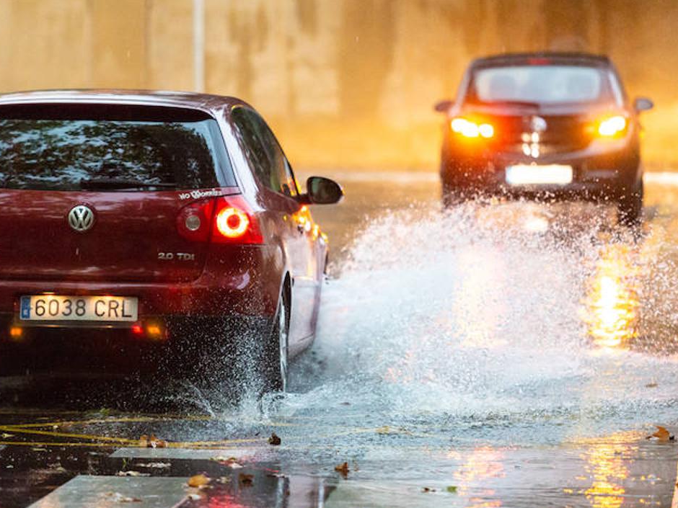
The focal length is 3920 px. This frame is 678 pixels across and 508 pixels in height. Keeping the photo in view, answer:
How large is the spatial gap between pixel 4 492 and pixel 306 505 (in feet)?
3.50

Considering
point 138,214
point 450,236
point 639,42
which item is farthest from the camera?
point 639,42

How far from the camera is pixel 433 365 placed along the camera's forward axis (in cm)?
1907

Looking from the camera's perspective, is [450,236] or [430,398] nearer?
[430,398]

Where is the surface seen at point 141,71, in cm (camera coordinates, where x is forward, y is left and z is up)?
(5416, 273, 252)

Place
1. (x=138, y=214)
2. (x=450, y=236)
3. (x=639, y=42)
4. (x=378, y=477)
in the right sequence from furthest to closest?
(x=639, y=42) → (x=450, y=236) → (x=138, y=214) → (x=378, y=477)

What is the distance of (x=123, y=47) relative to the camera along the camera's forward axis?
54249 millimetres

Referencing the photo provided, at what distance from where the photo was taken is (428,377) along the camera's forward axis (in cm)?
1832

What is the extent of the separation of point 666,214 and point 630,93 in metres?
16.0

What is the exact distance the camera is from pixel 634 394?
1751 cm

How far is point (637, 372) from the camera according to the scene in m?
18.8

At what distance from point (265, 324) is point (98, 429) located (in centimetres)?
109

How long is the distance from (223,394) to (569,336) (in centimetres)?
476

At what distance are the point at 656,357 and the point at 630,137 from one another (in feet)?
45.2

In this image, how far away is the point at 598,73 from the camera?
34.9 meters

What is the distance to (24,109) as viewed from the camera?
1674cm

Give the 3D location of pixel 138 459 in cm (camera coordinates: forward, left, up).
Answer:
(1423, 73, -75)

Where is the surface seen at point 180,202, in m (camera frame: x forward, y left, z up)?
(16.26, 0.66, 0.22)

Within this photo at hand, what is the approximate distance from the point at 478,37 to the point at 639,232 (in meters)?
20.8

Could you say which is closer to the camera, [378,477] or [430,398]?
[378,477]

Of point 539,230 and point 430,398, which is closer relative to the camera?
point 430,398

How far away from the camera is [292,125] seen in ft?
178

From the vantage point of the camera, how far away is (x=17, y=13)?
54.5 m
